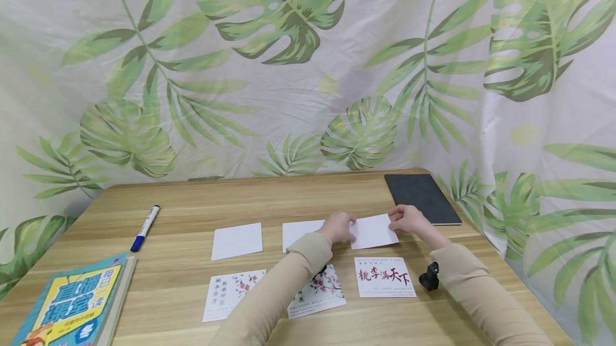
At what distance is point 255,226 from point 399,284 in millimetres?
352

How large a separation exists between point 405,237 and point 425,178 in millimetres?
289

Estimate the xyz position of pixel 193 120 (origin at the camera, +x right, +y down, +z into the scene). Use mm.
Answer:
(-321, -151, 599)

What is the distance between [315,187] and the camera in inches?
27.50

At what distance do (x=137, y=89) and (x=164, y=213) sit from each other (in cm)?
33.9

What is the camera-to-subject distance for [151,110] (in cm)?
56.1

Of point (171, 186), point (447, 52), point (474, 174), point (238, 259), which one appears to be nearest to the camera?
point (238, 259)

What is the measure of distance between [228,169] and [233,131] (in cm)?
14.4

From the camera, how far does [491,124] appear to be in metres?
0.504

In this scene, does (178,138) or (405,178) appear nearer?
(178,138)

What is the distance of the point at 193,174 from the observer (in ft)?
2.352

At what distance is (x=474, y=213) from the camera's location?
62.2cm

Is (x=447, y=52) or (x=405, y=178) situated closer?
(x=447, y=52)

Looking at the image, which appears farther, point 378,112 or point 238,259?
point 378,112

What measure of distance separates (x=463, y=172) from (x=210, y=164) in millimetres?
735

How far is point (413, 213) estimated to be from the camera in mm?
508

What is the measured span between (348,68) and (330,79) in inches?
1.96

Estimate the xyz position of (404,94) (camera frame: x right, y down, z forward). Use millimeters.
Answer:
(223, -230, 611)

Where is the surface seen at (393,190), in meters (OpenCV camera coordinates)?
(0.221, 0.056, 0.689)

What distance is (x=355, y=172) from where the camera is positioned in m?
0.772

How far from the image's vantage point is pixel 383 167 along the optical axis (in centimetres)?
76.5

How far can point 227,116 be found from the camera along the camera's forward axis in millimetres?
615

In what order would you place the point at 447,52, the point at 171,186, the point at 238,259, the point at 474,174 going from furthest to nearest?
the point at 171,186 > the point at 474,174 > the point at 447,52 > the point at 238,259
